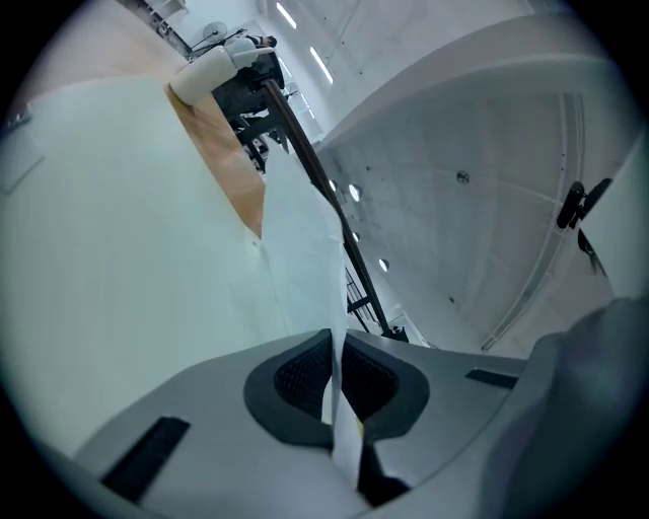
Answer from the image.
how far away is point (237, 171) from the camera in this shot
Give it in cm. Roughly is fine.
33

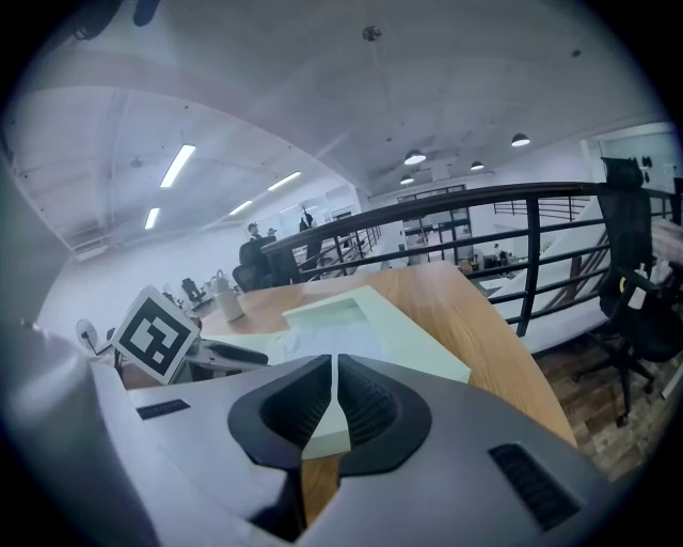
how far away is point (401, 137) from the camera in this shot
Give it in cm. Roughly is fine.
327

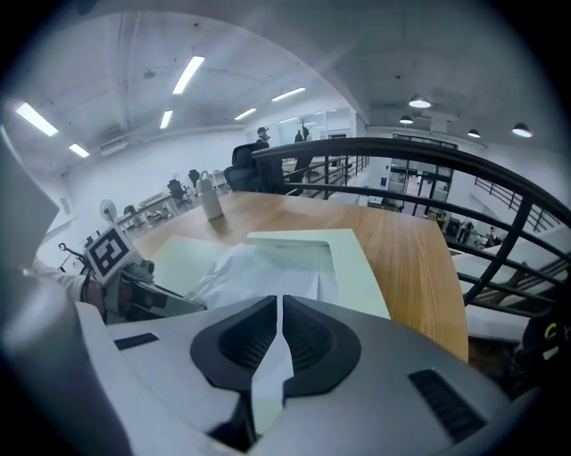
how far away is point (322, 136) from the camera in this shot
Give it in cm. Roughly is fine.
392

